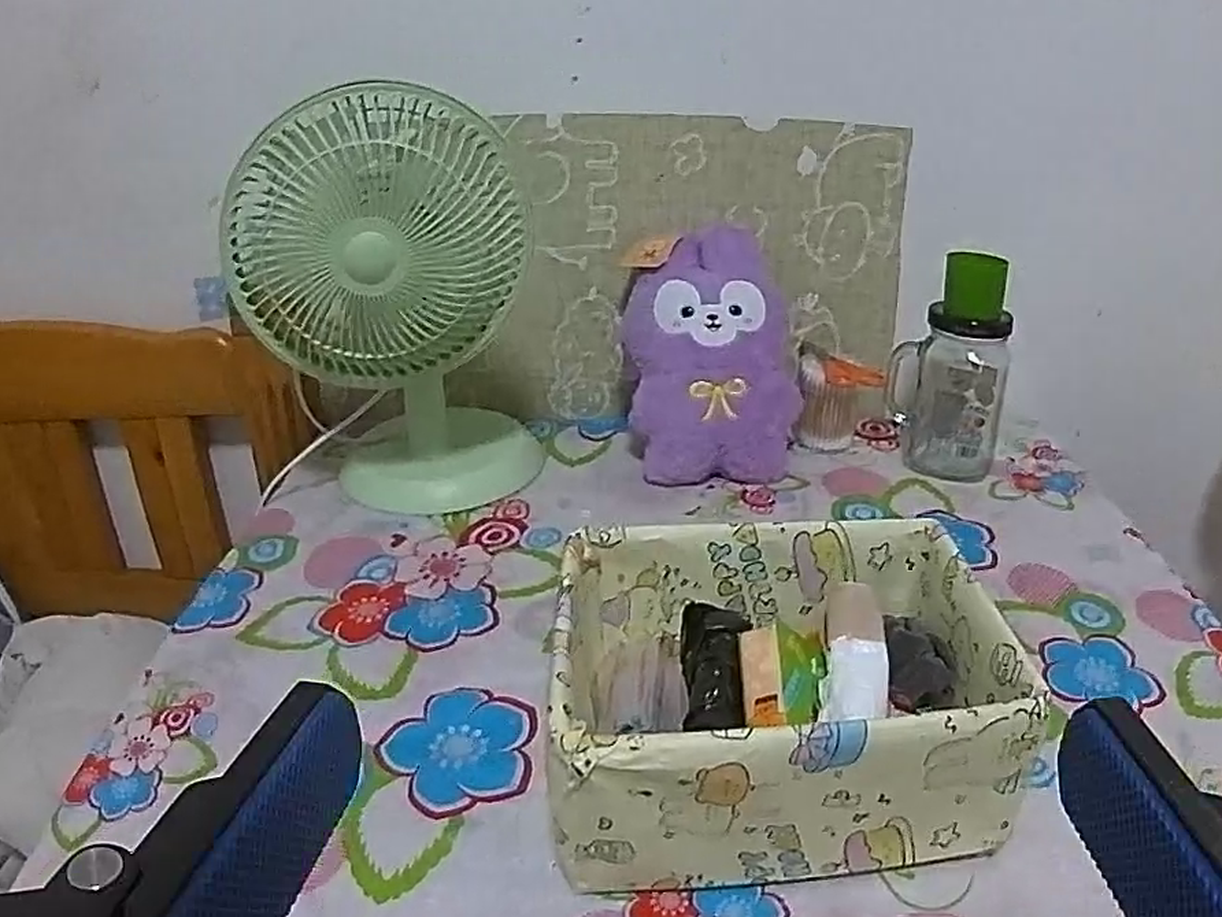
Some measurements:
Sorting detections by x ascending, would the green lid come before or after an object sitting exactly at the image centre? Format: JSON
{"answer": "after"}
After mirroring the image horizontally, which of the two has the smaller x coordinate, the green desk fan or the purple plush toy? Format: JSON
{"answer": "the purple plush toy"}
Pushing the green lid over toward the green desk fan: right or left, camera view? Format: JSON
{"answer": "left"}
